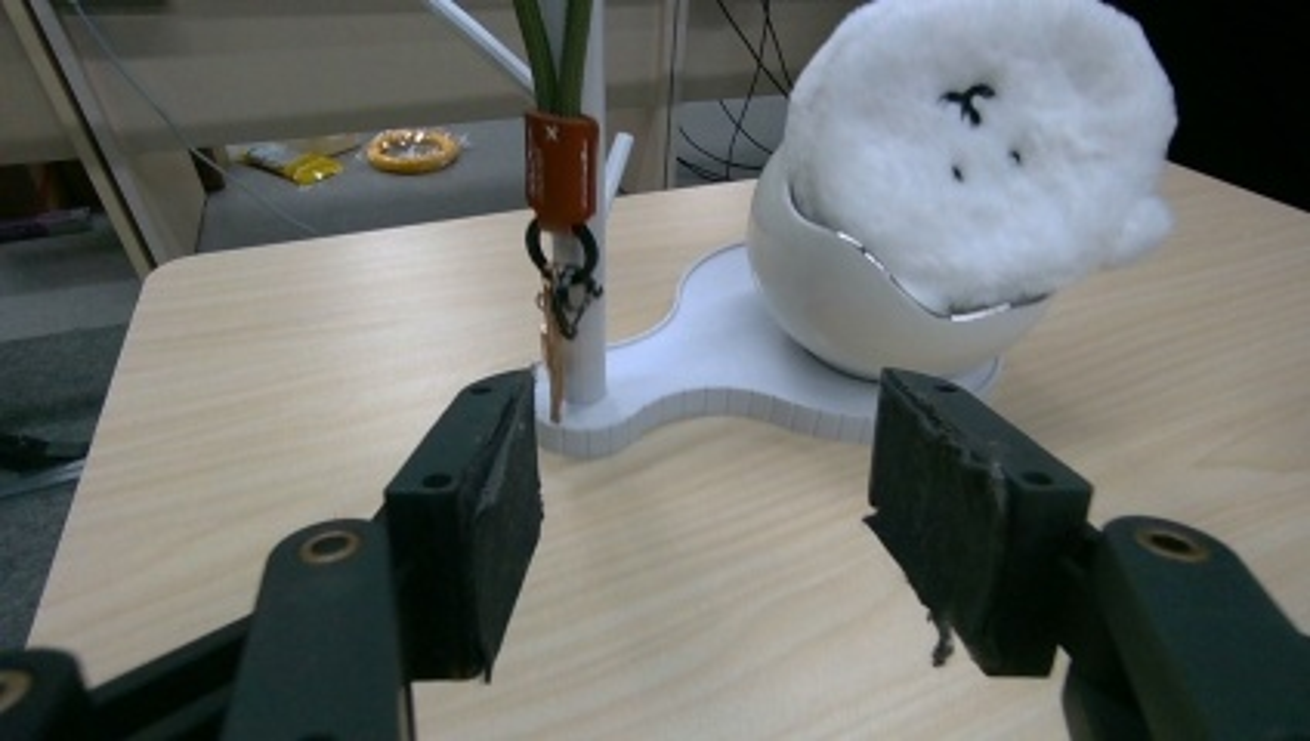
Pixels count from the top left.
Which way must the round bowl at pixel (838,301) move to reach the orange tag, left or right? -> Left
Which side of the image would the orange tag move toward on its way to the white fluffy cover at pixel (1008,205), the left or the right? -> Right
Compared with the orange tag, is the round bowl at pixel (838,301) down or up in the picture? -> Down
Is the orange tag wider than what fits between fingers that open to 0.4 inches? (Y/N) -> Y
